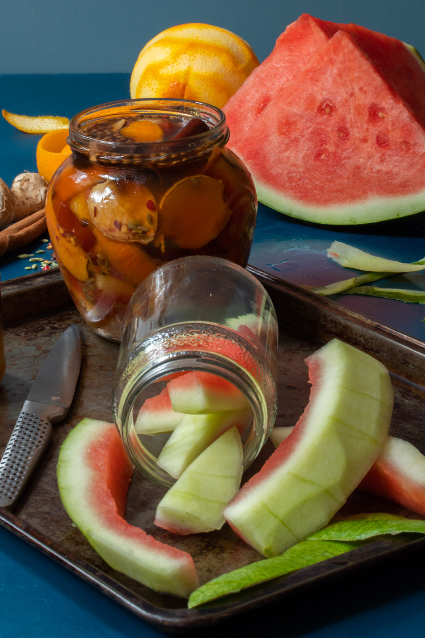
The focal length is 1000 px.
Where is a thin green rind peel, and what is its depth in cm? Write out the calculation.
Pixel: (269, 570)
Endpoints: (189, 599), (357, 543)
Span in the image = √((357 - 189)² + (599 - 543)²) = 177 px
Actual span ≈ 7.2 cm
Depth = focal length × actual span / span in the image = 1000 × 7.2 / 177 = 40.7 cm
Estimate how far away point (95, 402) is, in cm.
52.8
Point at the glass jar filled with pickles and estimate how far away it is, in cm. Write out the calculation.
Pixel: (145, 200)
Endpoints: (69, 288), (222, 112)
Span in the image = √((222 - 69)² + (288 - 112)²) = 233 px
Actual span ≈ 12.4 cm
Depth = focal length × actual span / span in the image = 1000 × 12.4 / 233 = 53.2 cm
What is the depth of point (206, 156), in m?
0.534
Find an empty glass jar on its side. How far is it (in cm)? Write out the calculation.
Pixel: (195, 342)
Endpoints: (141, 471), (233, 264)
Span in the image = √((233 - 141)² + (471 - 264)²) = 227 px
Actual span ≈ 10.6 cm
Depth = focal length × actual span / span in the image = 1000 × 10.6 / 227 = 46.7 cm
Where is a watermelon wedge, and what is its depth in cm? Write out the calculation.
Pixel: (318, 451)
Endpoints: (257, 549), (374, 360)
Span in the image = √((374 - 257)² + (549 - 360)²) = 222 px
Actual span ≈ 9.9 cm
Depth = focal length × actual span / span in the image = 1000 × 9.9 / 222 = 44.6 cm
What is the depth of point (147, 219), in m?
0.519
